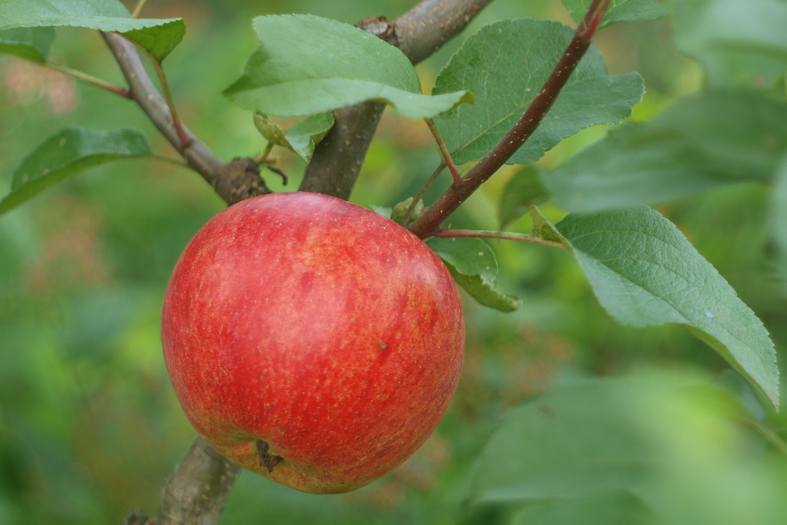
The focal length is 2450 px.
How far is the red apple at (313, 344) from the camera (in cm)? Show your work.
Endpoints: (161, 338), (465, 338)
Physical size ≈ 6.4 cm
Size in pixels = 465 - 161 = 304 px
Distance = focal length * physical size / size in pixels = 2450 * 6.4 / 304 = 51.6 cm
